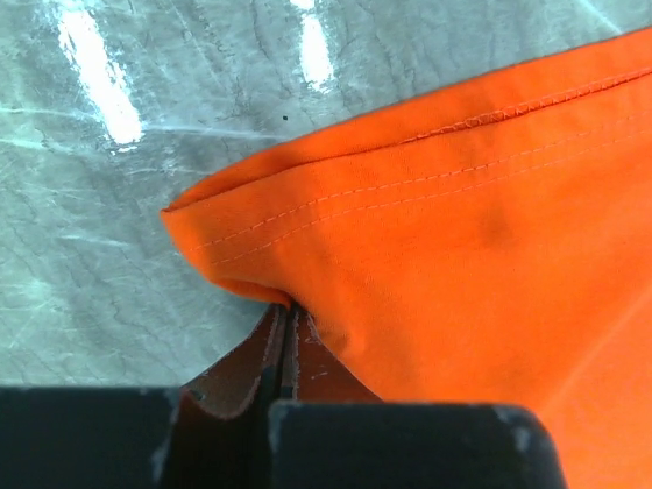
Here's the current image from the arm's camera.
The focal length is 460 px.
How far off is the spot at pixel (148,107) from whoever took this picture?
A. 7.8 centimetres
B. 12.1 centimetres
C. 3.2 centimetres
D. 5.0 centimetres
B
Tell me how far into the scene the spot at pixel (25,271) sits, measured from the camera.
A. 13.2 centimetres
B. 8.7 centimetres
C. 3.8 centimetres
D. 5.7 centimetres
A
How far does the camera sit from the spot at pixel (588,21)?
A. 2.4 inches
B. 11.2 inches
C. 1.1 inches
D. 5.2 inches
D
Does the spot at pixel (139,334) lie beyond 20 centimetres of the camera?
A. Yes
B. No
B
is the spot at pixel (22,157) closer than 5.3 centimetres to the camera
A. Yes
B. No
B
